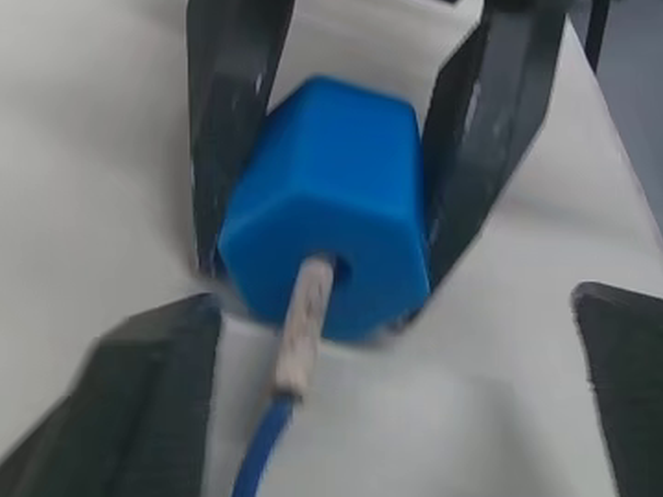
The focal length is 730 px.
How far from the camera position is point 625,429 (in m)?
0.081

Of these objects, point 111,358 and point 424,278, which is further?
point 424,278

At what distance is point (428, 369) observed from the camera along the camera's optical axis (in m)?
0.126

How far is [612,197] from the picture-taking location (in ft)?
0.591

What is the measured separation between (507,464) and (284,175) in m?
0.059

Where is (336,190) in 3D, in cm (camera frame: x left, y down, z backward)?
(-0.1, -0.8, -10.3)

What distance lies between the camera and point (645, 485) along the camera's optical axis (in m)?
0.075

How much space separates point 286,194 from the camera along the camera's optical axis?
0.103 m

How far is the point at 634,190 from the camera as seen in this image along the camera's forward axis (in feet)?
0.610

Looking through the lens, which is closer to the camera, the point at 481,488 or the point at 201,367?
the point at 201,367

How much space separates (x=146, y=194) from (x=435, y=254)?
0.054 m

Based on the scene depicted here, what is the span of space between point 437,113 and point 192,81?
45 millimetres

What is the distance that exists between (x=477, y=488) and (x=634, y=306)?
4.3 cm

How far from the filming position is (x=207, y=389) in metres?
0.080

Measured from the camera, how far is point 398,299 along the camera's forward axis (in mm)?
110

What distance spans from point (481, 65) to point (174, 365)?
7.4cm

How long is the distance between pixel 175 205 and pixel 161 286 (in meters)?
0.018

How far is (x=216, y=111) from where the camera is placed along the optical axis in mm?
112

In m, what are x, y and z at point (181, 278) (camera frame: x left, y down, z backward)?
(0.025, 0.005, -0.120)

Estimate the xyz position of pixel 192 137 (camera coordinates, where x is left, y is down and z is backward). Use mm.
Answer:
(21, -17, -112)
